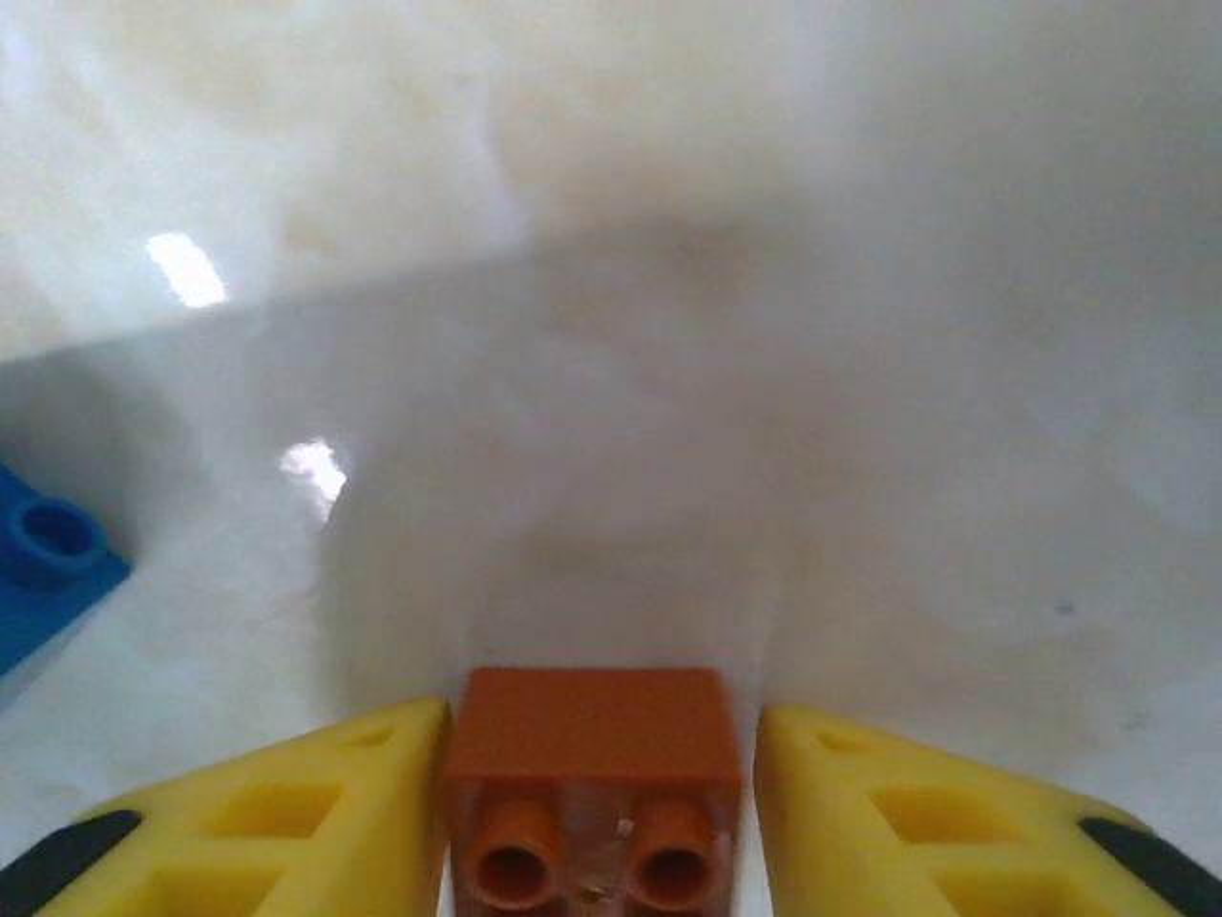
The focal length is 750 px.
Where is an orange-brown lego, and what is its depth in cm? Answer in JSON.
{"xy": [592, 782], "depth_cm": 7.6}
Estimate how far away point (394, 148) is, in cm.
7.5
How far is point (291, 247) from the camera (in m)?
0.078
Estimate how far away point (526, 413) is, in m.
0.084
